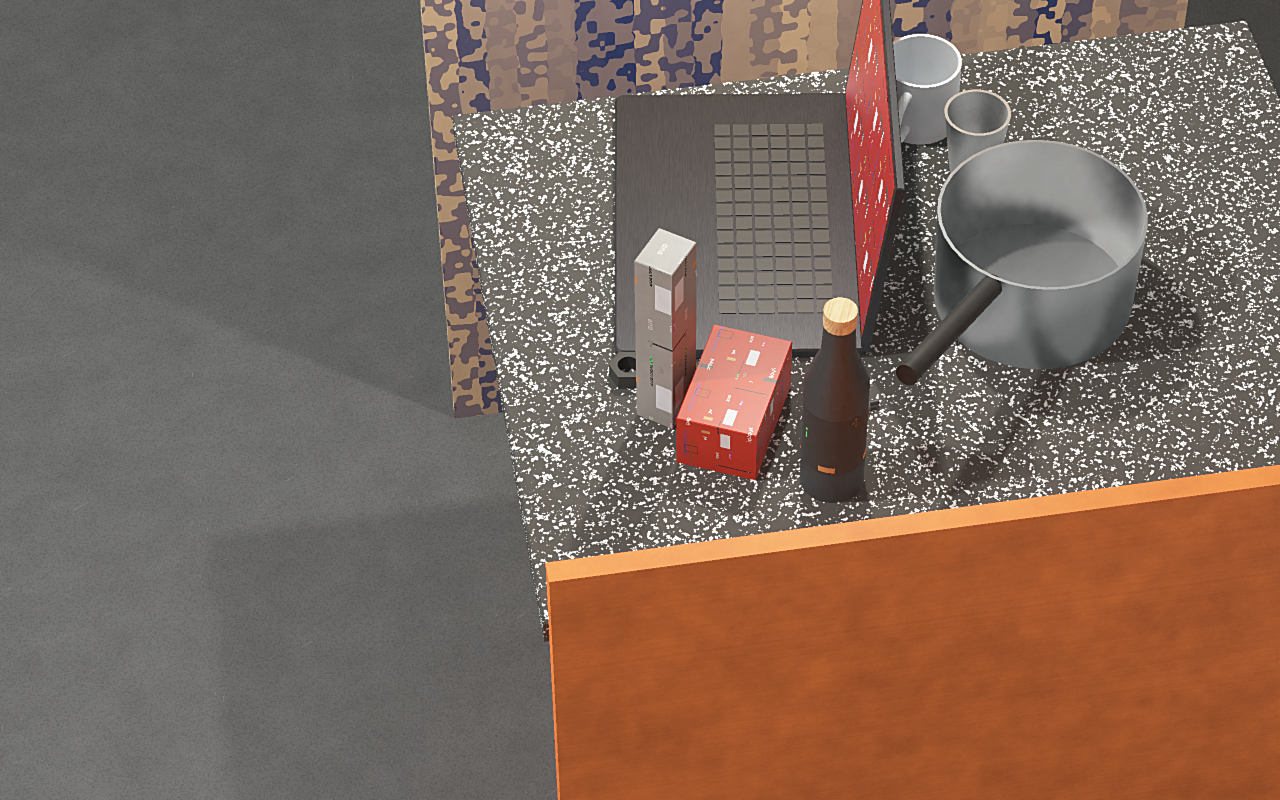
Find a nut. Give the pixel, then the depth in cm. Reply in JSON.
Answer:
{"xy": [622, 376], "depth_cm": 308.8}

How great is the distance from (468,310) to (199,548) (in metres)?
0.43

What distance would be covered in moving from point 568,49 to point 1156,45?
647mm

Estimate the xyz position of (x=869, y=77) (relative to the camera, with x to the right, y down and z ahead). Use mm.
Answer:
(224, -315, 3168)

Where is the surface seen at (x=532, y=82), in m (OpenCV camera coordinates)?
(-0.120, -0.354, 3.613)

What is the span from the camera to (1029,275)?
125.50 inches

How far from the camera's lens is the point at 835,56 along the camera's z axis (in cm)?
365.8

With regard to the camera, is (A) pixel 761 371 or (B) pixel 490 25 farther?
(B) pixel 490 25

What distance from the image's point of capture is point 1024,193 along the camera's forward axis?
3.20 metres

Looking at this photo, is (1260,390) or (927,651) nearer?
(927,651)

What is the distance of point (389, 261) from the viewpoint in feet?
13.76

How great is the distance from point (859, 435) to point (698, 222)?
0.38 metres

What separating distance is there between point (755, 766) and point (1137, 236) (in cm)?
67.2

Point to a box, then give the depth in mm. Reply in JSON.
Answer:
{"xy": [665, 325], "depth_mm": 2962}

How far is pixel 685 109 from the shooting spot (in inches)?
131.36

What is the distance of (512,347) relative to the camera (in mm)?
3137

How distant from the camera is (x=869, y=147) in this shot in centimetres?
313.9

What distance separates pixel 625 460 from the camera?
9.979ft

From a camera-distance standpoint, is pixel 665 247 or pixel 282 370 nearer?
pixel 665 247
